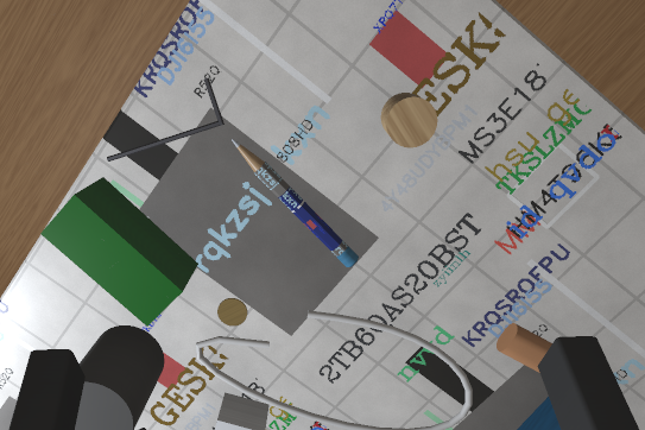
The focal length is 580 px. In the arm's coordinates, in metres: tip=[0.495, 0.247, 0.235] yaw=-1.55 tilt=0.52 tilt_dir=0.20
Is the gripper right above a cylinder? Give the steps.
Cylinder: pixel (409, 119)
Where the gripper would land: (318, 152)
Offset right in the image ≈ 0.049 m
Offset up in the image ≈ 0.023 m
Image right, in the arm's axes = (cos(yaw), sin(yaw)) = (cos(-1.55), sin(-1.55)) = (0.021, -1.000)
Image up, in the arm's axes = (-sin(yaw), cos(yaw)) = (1.000, 0.021)
Move = offset right · image right + offset up · image up = 0.049 · (0.021, -1.000) + 0.023 · (1.000, 0.021) = (0.024, -0.049) m
Goal = tip + move = (0.495, 0.247) + (0.024, -0.049) = (0.519, 0.198) m
Length of the move = √(0.024² + (-0.049)²) = 0.055 m
Lined up (within 0.02 m)? 0.055 ≥ 0.02, so no
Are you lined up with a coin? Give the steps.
Coin: pixel (232, 311)
Where the gripper would land: (318, 152)
Offset right in the image ≈ -0.059 m
Offset up in the image ≈ -0.111 m
Image right, in the arm's axes = (cos(yaw), sin(yaw)) = (cos(-1.55), sin(-1.55)) = (0.021, -1.000)
Image up, in the arm's axes = (-sin(yaw), cos(yaw)) = (1.000, 0.021)
Move = offset right · image right + offset up · image up = -0.059 · (0.021, -1.000) + (-0.111) · (1.000, 0.021) = (-0.112, 0.057) m
Goal = tip + move = (0.495, 0.247) + (-0.112, 0.057) = (0.383, 0.304) m
Length of the move = √((-0.112)² + 0.057²) = 0.126 m
Lined up (within 0.02 m)? 0.126 ≥ 0.02, so no
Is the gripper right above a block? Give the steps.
Block: pixel (121, 250)
Where the gripper would land: (318, 152)
Offset right in the image ≈ -0.116 m
Offset up in the image ≈ -0.050 m
Image right, in the arm's axes = (cos(yaw), sin(yaw)) = (cos(-1.55), sin(-1.55)) = (0.021, -1.000)
Image up, in the arm's axes = (-sin(yaw), cos(yaw)) = (1.000, 0.021)
Move = offset right · image right + offset up · image up = -0.116 · (0.021, -1.000) + (-0.050) · (1.000, 0.021) = (-0.052, 0.115) m
Goal = tip + move = (0.495, 0.247) + (-0.052, 0.115) = (0.443, 0.362) m
Length of the move = √((-0.052)² + 0.115²) = 0.126 m
Lined up (within 0.02 m)? 0.126 ≥ 0.02, so no
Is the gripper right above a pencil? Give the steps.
Pencil: pixel (298, 207)
Where the gripper would land: (318, 152)
Offset right in the image ≈ -0.013 m
Offset up in the image ≈ -0.033 m
Image right, in the arm's axes = (cos(yaw), sin(yaw)) = (cos(-1.55), sin(-1.55)) = (0.021, -1.000)
Image up, in the arm's axes = (-sin(yaw), cos(yaw)) = (1.000, 0.021)
Move = offset right · image right + offset up · image up = -0.013 · (0.021, -1.000) + (-0.033) · (1.000, 0.021) = (-0.033, 0.012) m
Goal = tip + move = (0.495, 0.247) + (-0.033, 0.012) = (0.462, 0.259) m
Length of the move = √((-0.033)² + 0.012²) = 0.035 m
Lined up (within 0.02 m)? 0.035 ≥ 0.02, so no
